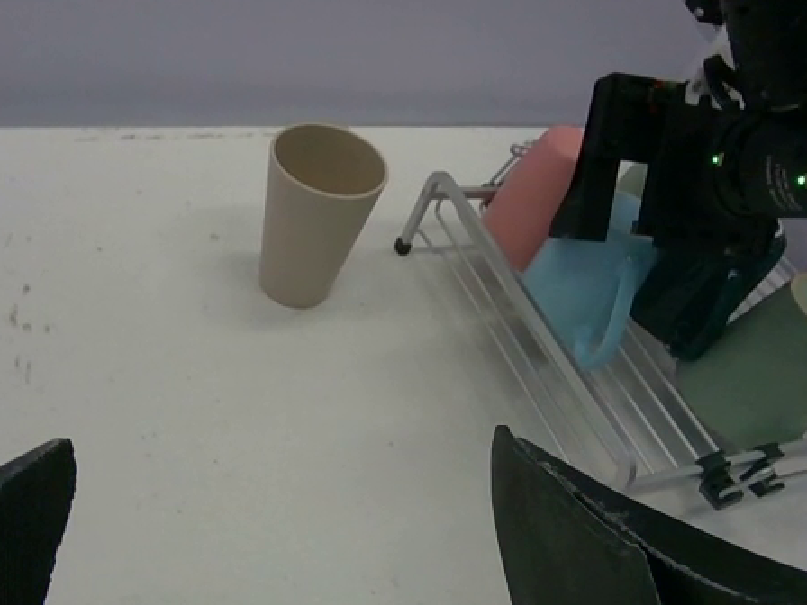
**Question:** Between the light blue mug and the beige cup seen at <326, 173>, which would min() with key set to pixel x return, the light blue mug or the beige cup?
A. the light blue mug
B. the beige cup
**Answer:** B

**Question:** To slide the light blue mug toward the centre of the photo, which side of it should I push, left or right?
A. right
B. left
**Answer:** A

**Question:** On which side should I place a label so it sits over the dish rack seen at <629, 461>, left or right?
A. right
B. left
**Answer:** A

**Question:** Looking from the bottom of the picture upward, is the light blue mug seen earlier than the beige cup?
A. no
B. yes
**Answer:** B

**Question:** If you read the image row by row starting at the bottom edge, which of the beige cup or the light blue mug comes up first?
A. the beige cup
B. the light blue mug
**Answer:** B

